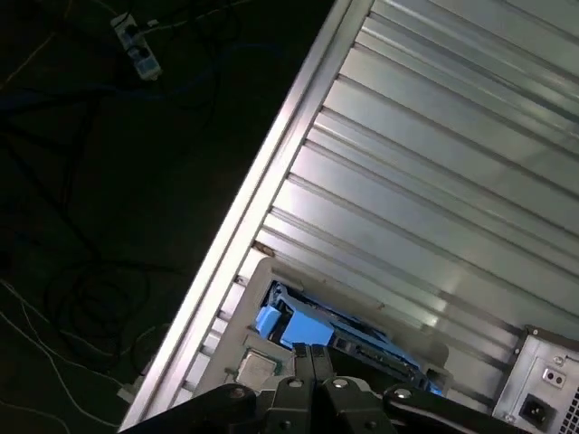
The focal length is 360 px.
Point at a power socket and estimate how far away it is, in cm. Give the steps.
Pixel: (133, 41)
Opposite edges: (126, 53), (146, 42)
Size in the image = √((146 - 126)² + (53 - 42)²) = 23 px
Physical size ≈ 7.5 cm
Depth = focal length · physical size / size in the image = 360 · 7.5 / 23 = 117.4 cm
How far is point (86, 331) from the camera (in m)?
1.177
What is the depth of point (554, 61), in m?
0.392
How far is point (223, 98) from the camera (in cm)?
121.6
